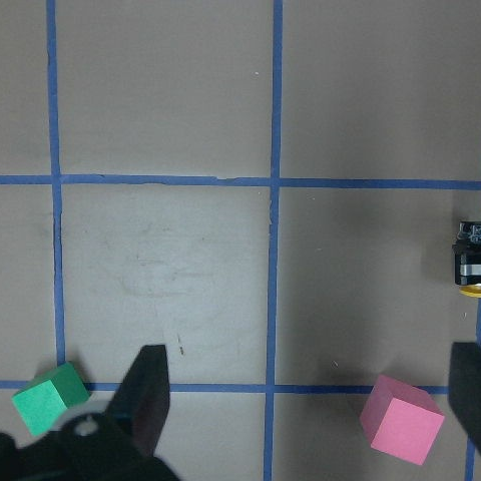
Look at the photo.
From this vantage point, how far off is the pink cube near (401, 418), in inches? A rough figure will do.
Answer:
19
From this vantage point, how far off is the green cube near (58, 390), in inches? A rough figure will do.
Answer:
19
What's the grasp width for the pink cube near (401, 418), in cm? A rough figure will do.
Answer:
8
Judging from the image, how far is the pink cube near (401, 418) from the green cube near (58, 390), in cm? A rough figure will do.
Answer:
35
